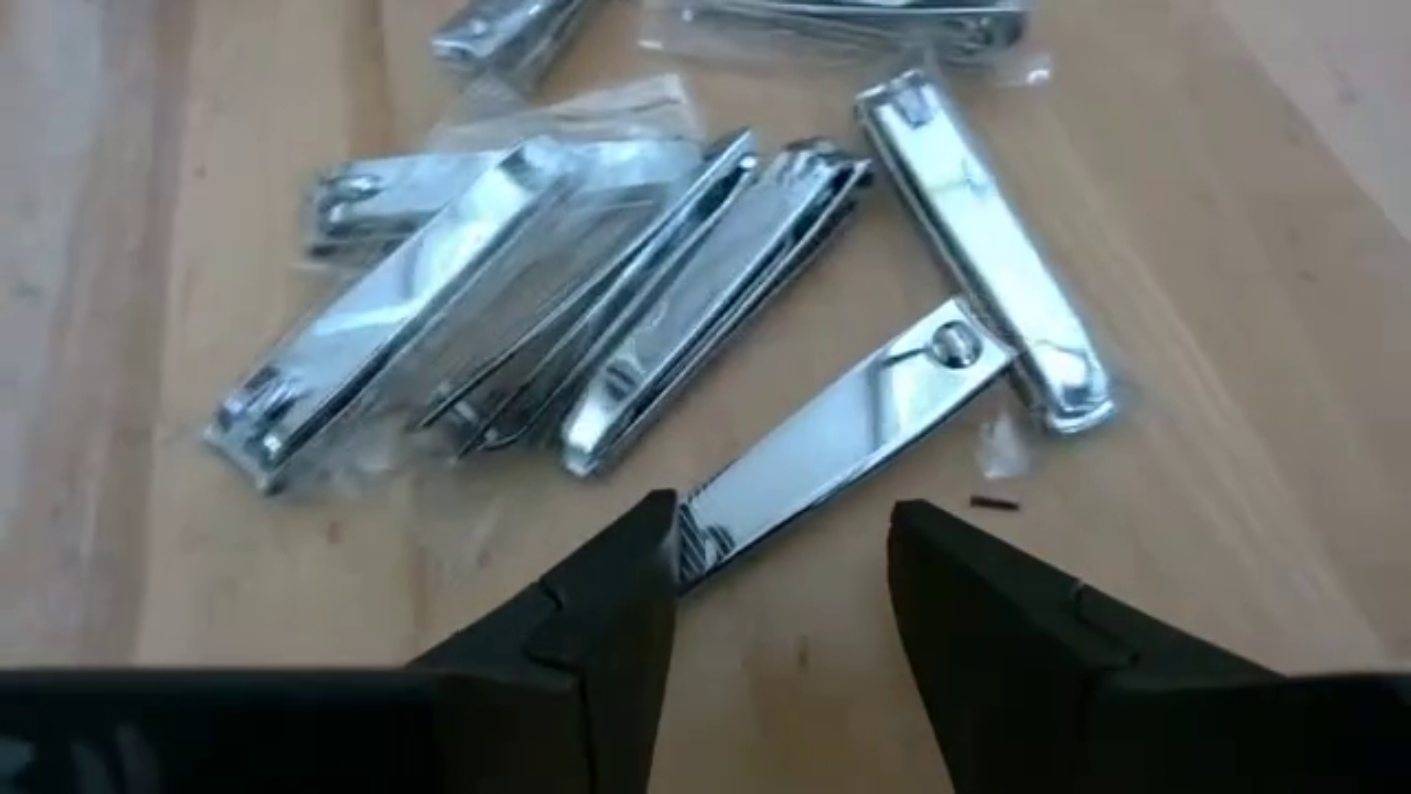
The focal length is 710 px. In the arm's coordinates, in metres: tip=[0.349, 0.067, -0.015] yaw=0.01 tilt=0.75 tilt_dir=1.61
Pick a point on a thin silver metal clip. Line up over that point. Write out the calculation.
Thin silver metal clip: pixel (909, 113)
Spot straight below the gripper: (778, 521)
Error right in the picture ≈ 0.026 m
Error up in the picture ≈ 0.071 m
Picture right, in the arm's axes = (cos(yaw), sin(yaw)) = (cos(0.01), sin(0.01)) = (1.000, 0.010)
Picture up, in the arm's axes = (-sin(yaw), cos(yaw)) = (-0.010, 1.000)
Move = error right * picture right + error up * picture up = 0.026 * (1.000, 0.010) + 0.071 * (-0.010, 1.000) = (0.025, 0.071) m
Goal = tip + move = (0.349, 0.067) + (0.025, 0.071) = (0.374, 0.138) m
Length of the move = sqrt(0.025^2 + 0.071^2) = 0.075 m
Lined up before the move (within 0.02 m)? 0.075 >= 0.02, so no
